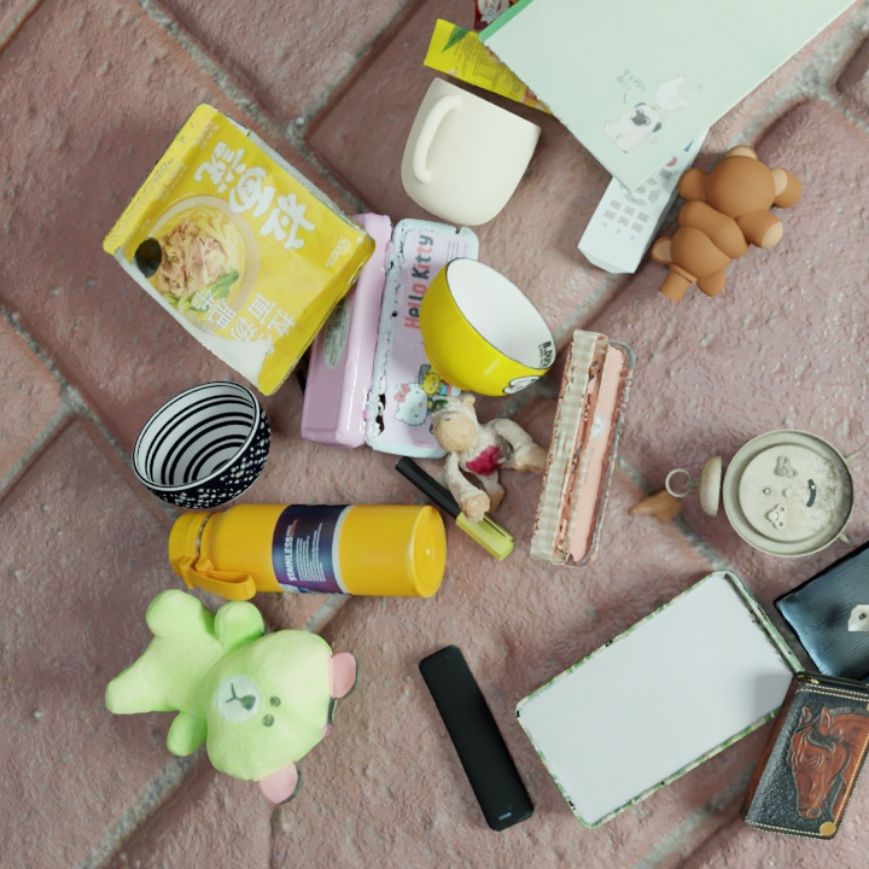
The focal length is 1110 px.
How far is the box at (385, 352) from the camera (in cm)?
93.4
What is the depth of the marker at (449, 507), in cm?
92.9
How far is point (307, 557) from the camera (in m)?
0.893
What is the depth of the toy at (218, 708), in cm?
93.7
